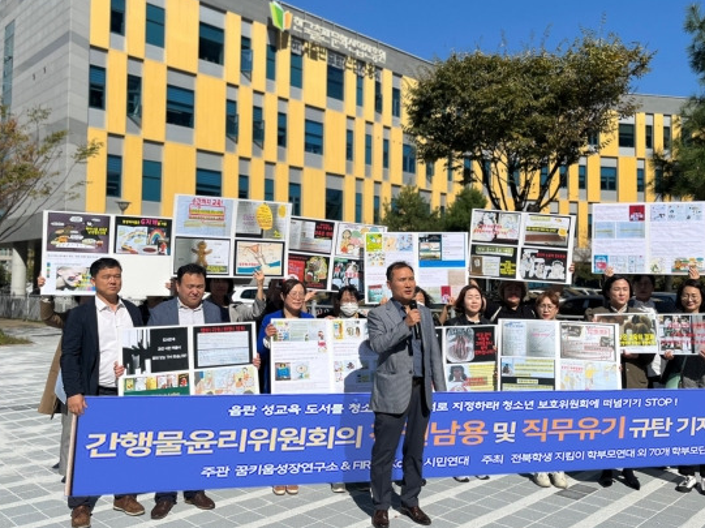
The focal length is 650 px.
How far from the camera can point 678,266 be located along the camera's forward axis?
6.50 m

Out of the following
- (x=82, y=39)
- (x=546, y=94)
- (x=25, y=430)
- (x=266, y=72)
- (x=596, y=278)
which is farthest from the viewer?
(x=596, y=278)

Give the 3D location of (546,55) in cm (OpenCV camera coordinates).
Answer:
(478, -513, 1566)

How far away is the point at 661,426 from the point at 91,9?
26.7m

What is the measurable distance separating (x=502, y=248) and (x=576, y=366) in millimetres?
1643

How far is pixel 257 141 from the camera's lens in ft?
104

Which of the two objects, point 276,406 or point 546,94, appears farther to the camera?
point 546,94

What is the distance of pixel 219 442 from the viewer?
193 inches

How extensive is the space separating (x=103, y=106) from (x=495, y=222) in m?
23.5

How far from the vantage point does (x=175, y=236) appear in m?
6.28

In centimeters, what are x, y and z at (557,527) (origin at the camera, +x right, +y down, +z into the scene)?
(153, 196, 479)

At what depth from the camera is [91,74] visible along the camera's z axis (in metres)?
26.1

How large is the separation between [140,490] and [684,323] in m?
4.73

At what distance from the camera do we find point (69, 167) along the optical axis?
83.6 ft

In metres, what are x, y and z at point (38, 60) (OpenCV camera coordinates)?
(-13.25, -8.60, 27.70)

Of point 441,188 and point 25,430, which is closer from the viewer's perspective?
point 25,430

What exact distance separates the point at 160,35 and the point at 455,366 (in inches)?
1036

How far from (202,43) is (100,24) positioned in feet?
15.3

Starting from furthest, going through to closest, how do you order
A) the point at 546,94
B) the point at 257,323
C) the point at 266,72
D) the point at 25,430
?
1. the point at 266,72
2. the point at 546,94
3. the point at 25,430
4. the point at 257,323

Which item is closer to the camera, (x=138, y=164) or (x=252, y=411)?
(x=252, y=411)

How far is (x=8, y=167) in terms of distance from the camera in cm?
1789

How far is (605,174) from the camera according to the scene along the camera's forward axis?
45.1 metres

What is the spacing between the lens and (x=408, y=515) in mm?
5005
